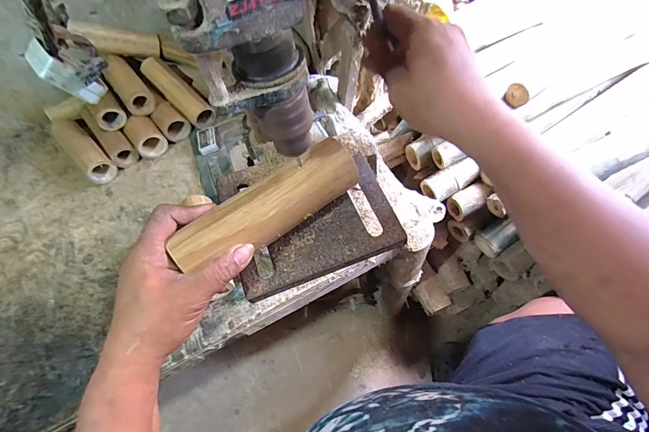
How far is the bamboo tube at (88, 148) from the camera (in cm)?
72.2
